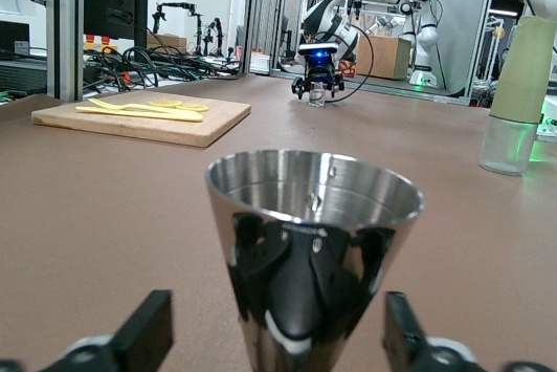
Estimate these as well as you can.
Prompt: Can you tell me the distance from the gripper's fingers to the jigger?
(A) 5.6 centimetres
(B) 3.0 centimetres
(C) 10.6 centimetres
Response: (C) 10.6 centimetres

